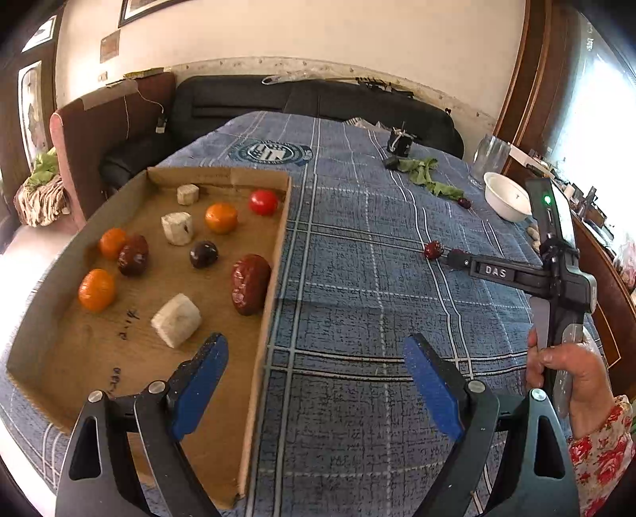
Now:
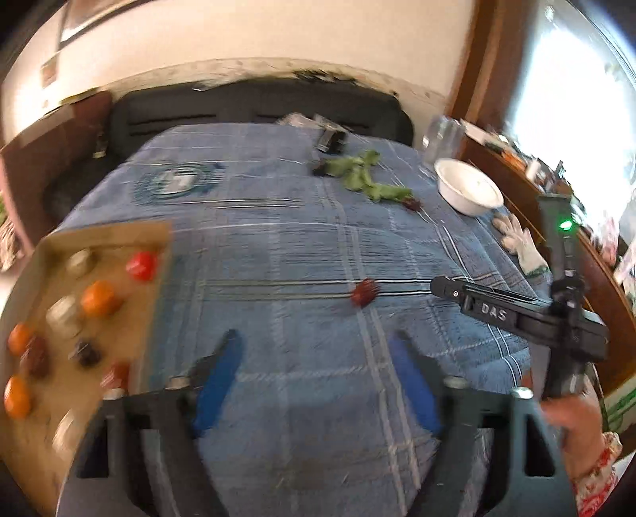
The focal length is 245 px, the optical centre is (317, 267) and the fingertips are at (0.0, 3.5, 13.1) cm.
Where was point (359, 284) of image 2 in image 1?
[429, 243]
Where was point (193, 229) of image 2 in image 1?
[299, 186]
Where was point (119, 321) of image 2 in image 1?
[237, 237]
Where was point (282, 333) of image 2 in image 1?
[376, 264]
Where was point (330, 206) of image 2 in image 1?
[402, 192]
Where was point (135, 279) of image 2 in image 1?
[251, 211]
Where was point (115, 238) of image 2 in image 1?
[233, 177]
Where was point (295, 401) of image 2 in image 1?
[389, 310]
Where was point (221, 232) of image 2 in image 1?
[322, 192]
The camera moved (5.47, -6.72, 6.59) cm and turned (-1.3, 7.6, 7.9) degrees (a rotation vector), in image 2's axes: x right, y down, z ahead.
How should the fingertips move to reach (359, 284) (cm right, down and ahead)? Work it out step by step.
Same point in image 1: (429, 243)
Lens distortion: too large to triangulate
Depth ≈ 22.0 cm
Right of the camera = (x − centre x) × depth ÷ focal length = (359 − 317) × 22.0 ÷ 245 = 3.8 cm
Down from the camera = (y − centre y) × depth ÷ focal length = (284 − 267) × 22.0 ÷ 245 = 1.5 cm
Offset = (right, down, depth) − fingertips = (3.8, 1.5, 22.0) − (0.0, 3.5, 13.1) = (3.8, -2.0, 8.9) cm
Between the fingers? no
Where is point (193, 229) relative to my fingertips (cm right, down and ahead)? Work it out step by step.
Same point in image 1: (299, 186)
Lens distortion: too large to triangulate
Depth ≈ 24.4 cm
Right of the camera ≈ -13.6 cm
Down from the camera ≈ -4.3 cm
Offset = (right, down, depth) − fingertips = (-13.6, -4.3, 24.4) − (0.0, 3.5, 13.1) = (-13.6, -7.8, 11.3) cm
Between the fingers? no
